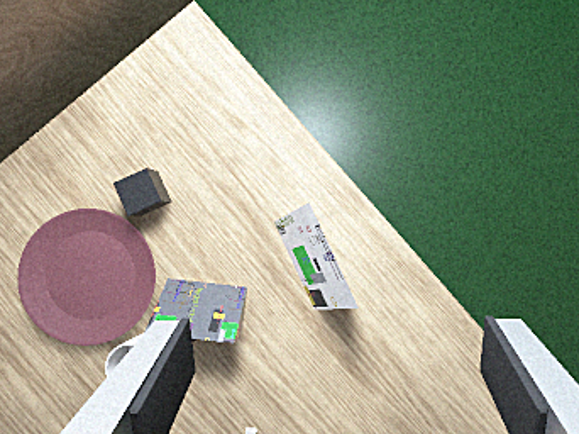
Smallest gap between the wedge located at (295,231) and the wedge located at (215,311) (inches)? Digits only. 2.2
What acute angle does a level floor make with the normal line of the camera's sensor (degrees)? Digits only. 87
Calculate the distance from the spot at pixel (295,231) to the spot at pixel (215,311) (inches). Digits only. 4.7
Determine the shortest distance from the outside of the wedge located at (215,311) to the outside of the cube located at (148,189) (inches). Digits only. 3.0
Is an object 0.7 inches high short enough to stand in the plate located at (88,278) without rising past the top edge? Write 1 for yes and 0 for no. 0
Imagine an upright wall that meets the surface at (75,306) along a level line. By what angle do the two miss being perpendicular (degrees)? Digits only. 0
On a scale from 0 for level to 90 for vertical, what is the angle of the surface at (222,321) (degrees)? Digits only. 50
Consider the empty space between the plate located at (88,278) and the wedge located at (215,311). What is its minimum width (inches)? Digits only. 0.4
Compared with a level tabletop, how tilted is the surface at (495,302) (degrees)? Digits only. 0
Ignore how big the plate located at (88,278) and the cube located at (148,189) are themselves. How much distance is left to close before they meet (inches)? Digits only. 0.4
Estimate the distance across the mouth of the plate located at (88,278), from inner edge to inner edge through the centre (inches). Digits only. 5.7
